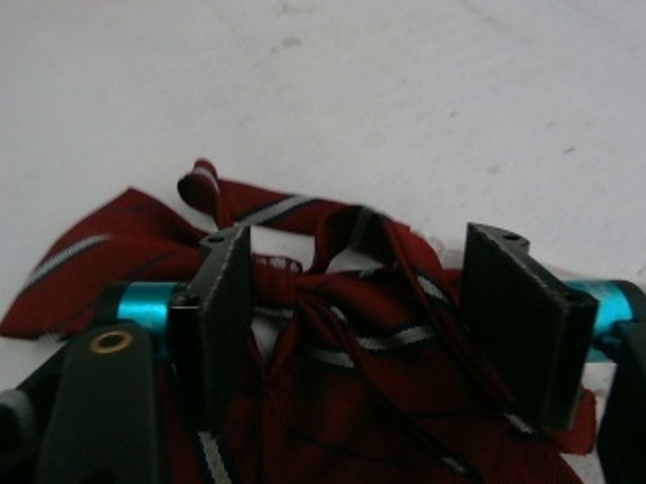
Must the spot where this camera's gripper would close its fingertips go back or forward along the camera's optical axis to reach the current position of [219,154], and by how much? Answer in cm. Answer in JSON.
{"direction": "forward", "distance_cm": 4.7}

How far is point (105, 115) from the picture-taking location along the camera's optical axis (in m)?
0.171

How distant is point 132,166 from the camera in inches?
6.11

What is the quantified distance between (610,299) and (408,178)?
0.087 m

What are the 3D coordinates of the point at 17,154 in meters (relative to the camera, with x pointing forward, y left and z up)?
(0.158, 0.113, 0.032)

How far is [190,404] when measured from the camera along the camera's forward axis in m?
0.068

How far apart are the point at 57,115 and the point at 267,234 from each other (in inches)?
4.36

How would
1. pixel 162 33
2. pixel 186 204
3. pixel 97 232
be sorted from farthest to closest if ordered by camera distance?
pixel 162 33 > pixel 186 204 > pixel 97 232

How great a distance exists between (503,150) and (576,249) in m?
0.046

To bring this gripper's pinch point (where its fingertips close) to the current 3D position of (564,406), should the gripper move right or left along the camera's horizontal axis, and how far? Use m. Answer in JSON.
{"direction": "right", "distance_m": 0.032}

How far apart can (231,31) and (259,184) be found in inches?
4.01

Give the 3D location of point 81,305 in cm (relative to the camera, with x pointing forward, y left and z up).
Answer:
(10.0, 5.6, -1.5)

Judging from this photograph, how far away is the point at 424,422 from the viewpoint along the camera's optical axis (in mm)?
87

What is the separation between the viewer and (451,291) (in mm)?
102

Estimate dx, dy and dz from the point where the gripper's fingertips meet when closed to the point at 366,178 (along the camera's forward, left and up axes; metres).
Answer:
(0.041, -0.009, 0.029)

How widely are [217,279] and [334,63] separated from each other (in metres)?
0.150

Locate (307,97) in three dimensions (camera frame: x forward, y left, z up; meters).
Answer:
(0.180, 0.006, 0.059)

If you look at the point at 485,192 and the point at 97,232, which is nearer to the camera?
the point at 97,232

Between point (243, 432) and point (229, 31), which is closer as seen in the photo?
point (243, 432)

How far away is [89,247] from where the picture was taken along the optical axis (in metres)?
0.108

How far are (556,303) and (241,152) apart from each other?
12.2 cm

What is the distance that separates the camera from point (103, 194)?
0.483 feet

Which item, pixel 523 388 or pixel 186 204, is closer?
pixel 523 388

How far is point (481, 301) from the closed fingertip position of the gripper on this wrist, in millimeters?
35

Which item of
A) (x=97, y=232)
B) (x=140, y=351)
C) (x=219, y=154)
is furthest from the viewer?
(x=219, y=154)

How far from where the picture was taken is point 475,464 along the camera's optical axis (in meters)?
0.083

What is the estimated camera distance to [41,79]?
0.184 meters
